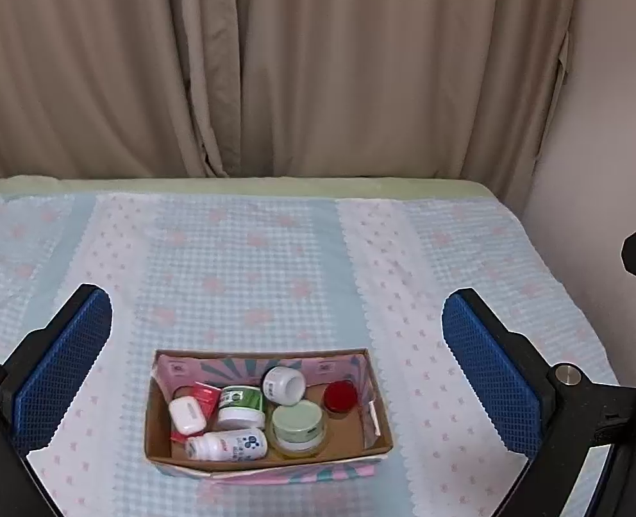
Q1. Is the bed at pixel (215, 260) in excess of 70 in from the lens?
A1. no

